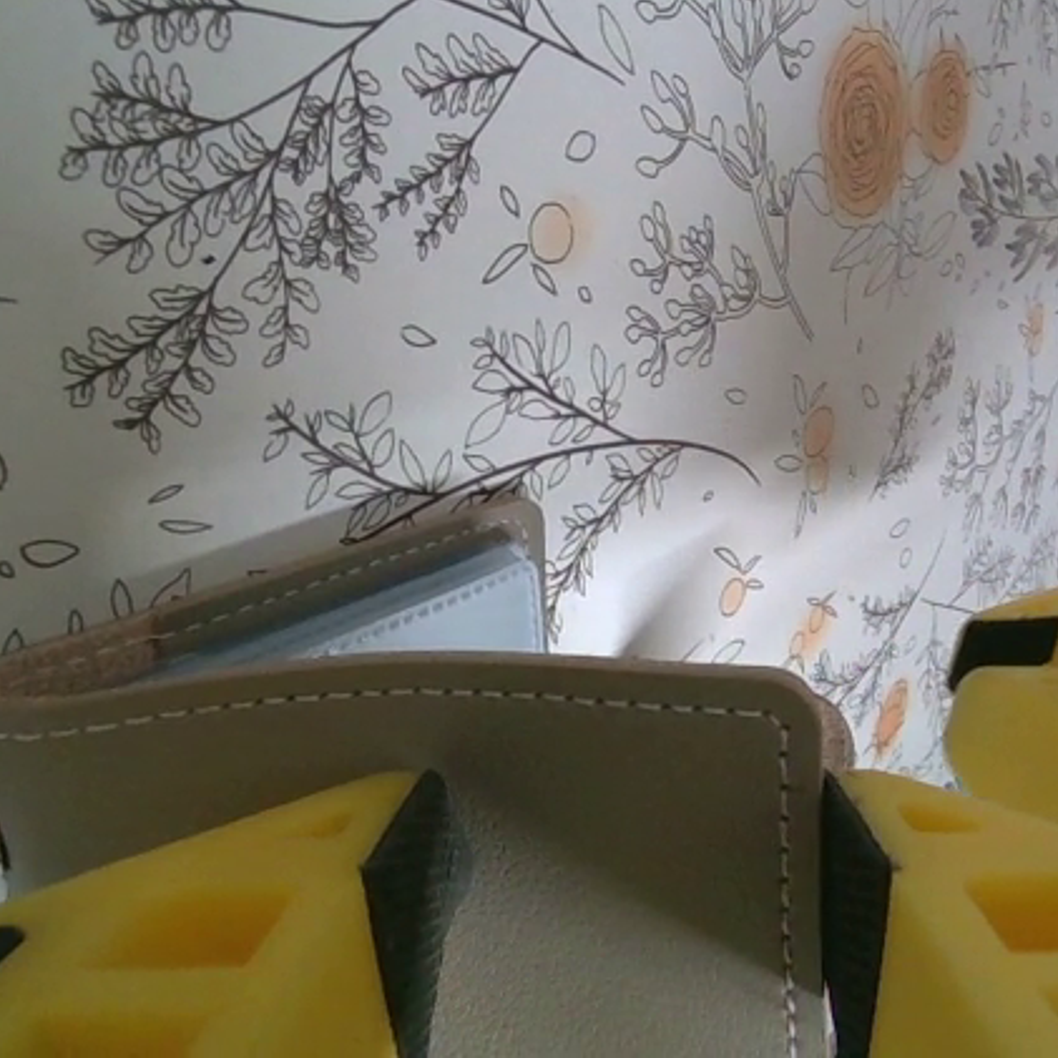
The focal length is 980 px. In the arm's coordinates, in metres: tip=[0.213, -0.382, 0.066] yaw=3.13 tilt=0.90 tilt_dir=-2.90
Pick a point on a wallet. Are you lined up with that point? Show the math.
Wallet: pixel (637, 795)
Going straight down, the gripper lands at: (628, 814)
Gap right in the image ≈ -0.003 m
Gap up in the image ≈ 0.005 m
Image right, in the arm's axes = (cos(yaw), sin(yaw)) = (cos(3.13), sin(3.13)) = (-1.000, 0.012)
Image up, in the arm's axes = (-sin(yaw), cos(yaw)) = (-0.012, -1.000)
Move = gap right × image right + gap up × image up = -0.003 × (-1.000, 0.012) + 0.005 × (-0.012, -1.000) = (0.003, -0.005) m
New position = tip + move = (0.213, -0.382) + (0.003, -0.005) = (0.216, -0.387) m
Distance to move = √(0.003² + (-0.005)²) = 0.006 m
Lined up (within 0.02 m)? 0.006 < 0.02, so yes
